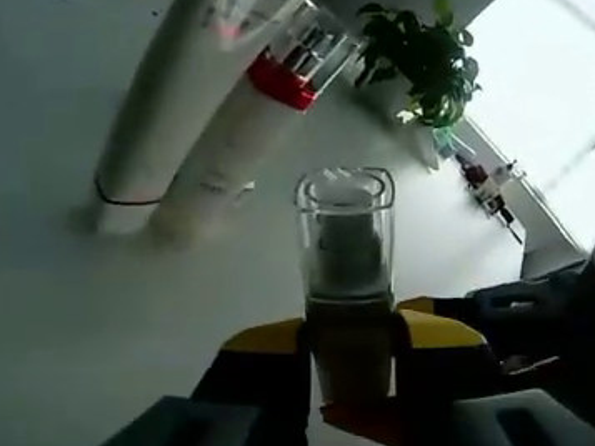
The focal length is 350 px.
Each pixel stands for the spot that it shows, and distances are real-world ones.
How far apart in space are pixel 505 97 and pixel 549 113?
0.324 m

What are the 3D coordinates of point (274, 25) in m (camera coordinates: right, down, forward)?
(-0.012, -0.083, 0.133)

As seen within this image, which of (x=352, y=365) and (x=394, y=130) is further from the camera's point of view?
(x=394, y=130)

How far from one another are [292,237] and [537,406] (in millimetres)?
265

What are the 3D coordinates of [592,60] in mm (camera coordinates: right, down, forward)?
(1889, -969, 1484)

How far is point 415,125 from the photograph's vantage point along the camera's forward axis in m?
0.889

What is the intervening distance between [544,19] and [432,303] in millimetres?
2563

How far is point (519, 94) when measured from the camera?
1.848m

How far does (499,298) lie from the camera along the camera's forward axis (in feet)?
0.481

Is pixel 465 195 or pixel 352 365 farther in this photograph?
pixel 465 195

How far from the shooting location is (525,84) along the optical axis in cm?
180.9

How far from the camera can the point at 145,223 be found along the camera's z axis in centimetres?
21.4

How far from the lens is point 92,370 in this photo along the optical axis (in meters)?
0.137

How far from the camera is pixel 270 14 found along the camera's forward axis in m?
0.126

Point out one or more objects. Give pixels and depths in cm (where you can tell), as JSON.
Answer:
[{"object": "red collar", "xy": [282, 80], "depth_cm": 15.9}, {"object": "tall white tube", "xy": [214, 39], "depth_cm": 11.9}, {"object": "small white bottle", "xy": [345, 247], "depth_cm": 9.1}, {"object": "potted plant", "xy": [422, 64], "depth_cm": 76.1}, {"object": "white table", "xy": [30, 305]}]

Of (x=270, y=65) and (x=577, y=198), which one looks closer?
(x=270, y=65)

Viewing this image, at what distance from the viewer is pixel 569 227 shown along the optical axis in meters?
1.756

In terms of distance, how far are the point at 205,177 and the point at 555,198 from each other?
2317 millimetres
